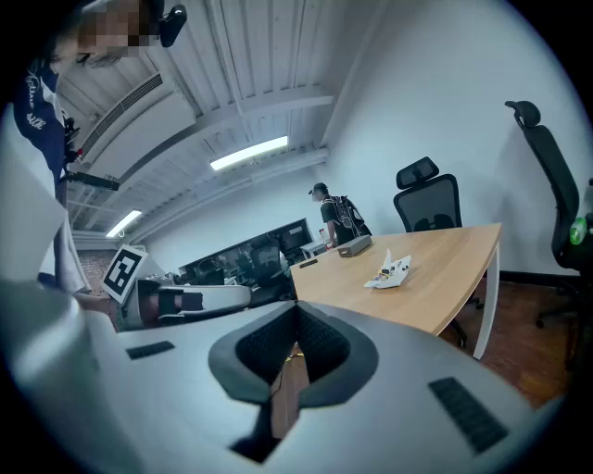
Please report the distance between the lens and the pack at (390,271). 39 centimeters or so.
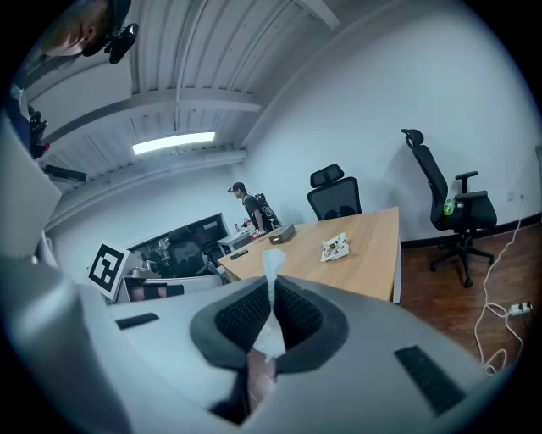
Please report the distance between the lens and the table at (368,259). 34 centimeters or so.
